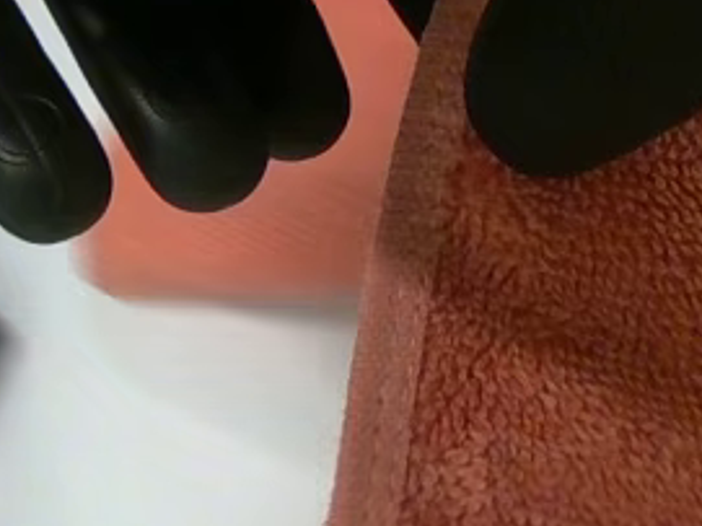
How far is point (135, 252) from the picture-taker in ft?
1.033

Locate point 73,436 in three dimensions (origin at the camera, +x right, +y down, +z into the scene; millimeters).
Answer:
(-89, 56, 325)

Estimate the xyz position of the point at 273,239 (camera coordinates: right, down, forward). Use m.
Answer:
(-0.021, -0.007, 0.279)

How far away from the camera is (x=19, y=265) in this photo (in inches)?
15.17

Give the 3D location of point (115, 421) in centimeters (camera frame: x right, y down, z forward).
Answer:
(-7.3, 4.8, 31.2)

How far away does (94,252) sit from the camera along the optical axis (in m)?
0.333

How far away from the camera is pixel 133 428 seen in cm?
30.4

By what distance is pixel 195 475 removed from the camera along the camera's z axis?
279 millimetres

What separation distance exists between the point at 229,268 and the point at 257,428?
1.89 inches

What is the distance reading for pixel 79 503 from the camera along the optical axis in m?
0.314

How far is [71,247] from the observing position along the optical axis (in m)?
0.361

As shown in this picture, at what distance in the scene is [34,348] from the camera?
0.359 metres

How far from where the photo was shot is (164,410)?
297 millimetres
